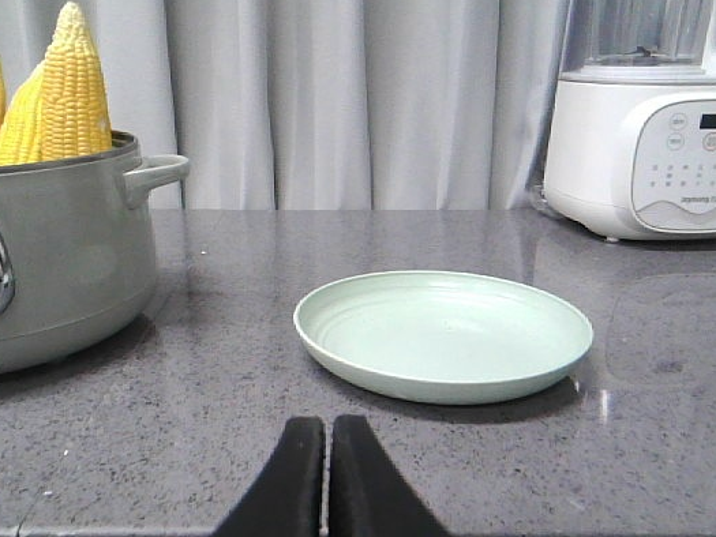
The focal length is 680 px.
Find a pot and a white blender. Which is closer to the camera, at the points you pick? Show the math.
Pot: pixel (25, 263), depth ≈ 39.2 cm
White blender: pixel (655, 156), depth ≈ 66.9 cm
Comparison: 39.2 < 66.9
Closer to the camera: pot
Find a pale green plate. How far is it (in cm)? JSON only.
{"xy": [453, 338], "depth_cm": 47.9}
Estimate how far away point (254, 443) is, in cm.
36.3
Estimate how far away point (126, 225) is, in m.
0.453
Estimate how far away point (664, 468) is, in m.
0.345
